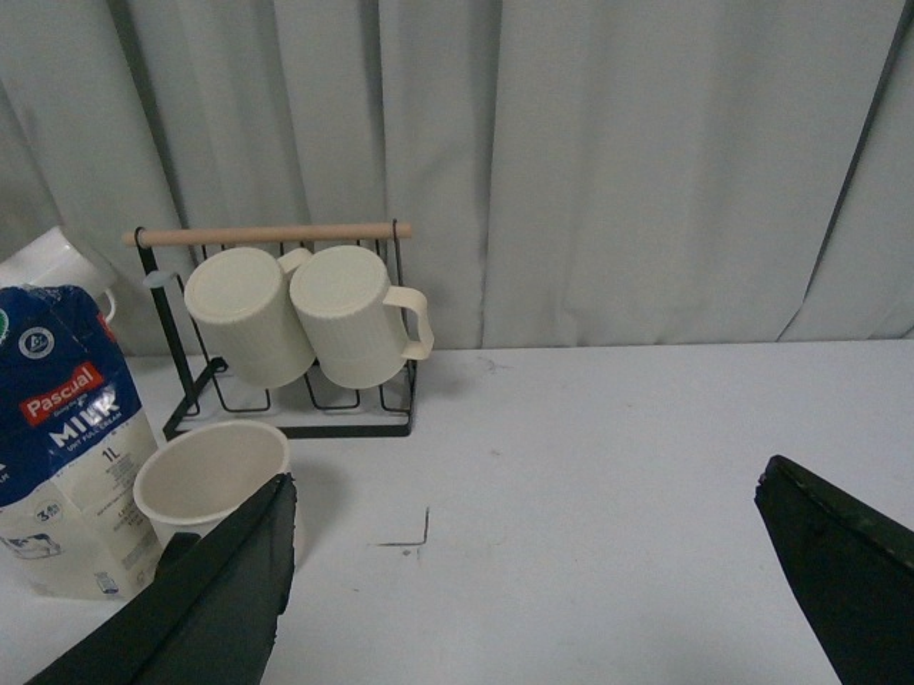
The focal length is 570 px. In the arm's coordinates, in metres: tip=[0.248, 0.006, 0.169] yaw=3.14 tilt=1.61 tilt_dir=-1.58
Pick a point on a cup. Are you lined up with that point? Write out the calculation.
Cup: at (214, 478)
Going straight down, the gripper lands: below the picture
Error right in the picture ≈ -0.194 m
Error up in the picture ≈ 0.248 m
Picture right, in the arm's axes = (cos(yaw), sin(yaw)) = (cos(3.14), sin(3.14)) = (-1.000, 0.002)
Picture up, in the arm's axes = (-sin(yaw), cos(yaw)) = (-0.002, -1.000)
Move = error right × picture right + error up × picture up = -0.194 × (-1.000, 0.002) + 0.248 × (-0.002, -1.000) = (0.194, -0.248) m
New position = tip + move = (0.248, 0.006) + (0.194, -0.248) = (0.442, -0.242) m
Distance to move = √(0.194² + (-0.248)²) = 0.315 m
Lined up (within 0.02 m)? 0.315 ≥ 0.02, so no
